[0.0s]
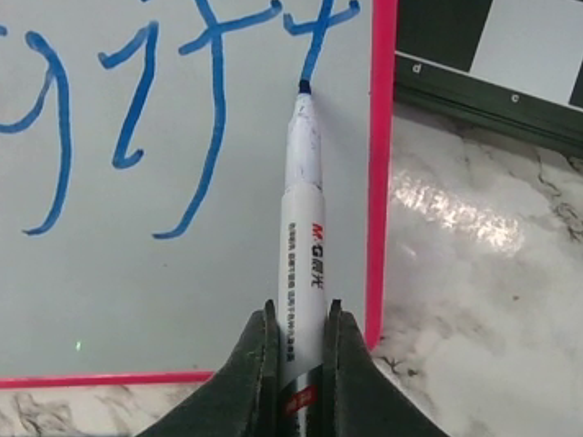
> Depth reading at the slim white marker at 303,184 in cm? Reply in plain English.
As far as I can tell, the slim white marker at 303,184 is 14.4 cm from the camera.
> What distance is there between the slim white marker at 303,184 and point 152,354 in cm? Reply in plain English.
As the crow flies, the slim white marker at 303,184 to point 152,354 is 11.6 cm.
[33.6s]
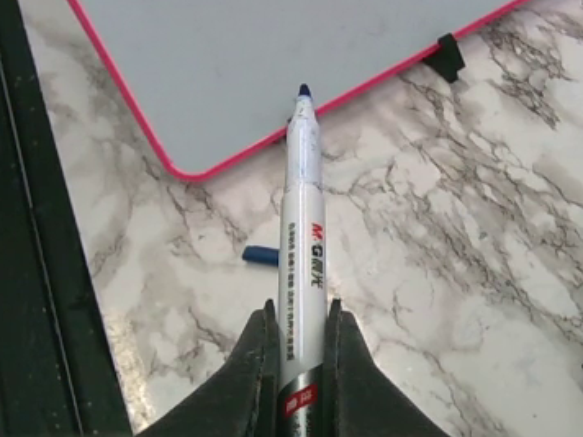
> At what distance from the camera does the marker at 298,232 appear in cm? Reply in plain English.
Measured from the camera, the marker at 298,232 is 13.8 cm away.
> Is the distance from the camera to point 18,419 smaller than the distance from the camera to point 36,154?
Yes
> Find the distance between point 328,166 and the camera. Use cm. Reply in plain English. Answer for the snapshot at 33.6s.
Seen from the camera, point 328,166 lies at a depth of 51.3 cm.
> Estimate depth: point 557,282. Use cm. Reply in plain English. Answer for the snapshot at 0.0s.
Point 557,282 sits 23.4 cm from the camera.
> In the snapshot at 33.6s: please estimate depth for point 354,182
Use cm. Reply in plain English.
Point 354,182 appears at a camera distance of 50.1 cm.
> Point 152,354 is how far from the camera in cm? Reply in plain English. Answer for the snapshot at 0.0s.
The camera depth at point 152,354 is 23.1 cm.
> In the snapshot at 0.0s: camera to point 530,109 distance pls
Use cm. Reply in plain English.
The camera depth at point 530,109 is 21.8 cm.
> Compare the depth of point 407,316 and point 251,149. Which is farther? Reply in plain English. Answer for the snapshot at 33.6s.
When point 407,316 and point 251,149 are compared by camera distance, the farther is point 251,149.
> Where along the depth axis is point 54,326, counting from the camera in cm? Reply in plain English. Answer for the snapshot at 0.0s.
Relative to the camera, point 54,326 sits at a depth of 22.3 cm.
